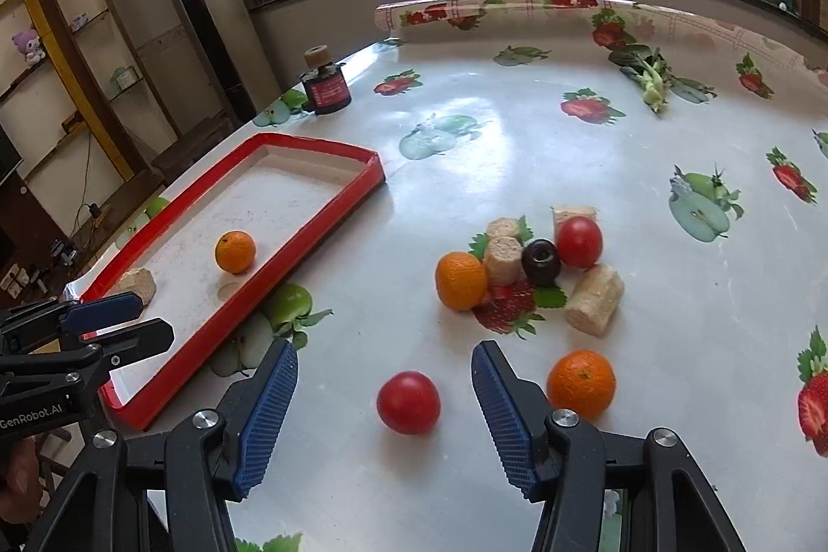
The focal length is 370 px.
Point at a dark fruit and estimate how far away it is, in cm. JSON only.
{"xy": [539, 257], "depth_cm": 20.8}
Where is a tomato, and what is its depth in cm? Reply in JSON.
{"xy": [407, 402], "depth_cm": 16.5}
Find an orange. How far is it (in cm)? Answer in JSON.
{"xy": [582, 383], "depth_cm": 14.3}
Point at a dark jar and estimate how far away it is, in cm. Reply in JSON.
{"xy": [324, 85], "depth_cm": 44.9}
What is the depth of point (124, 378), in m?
0.244
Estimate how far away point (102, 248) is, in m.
1.408
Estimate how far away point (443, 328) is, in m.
0.217
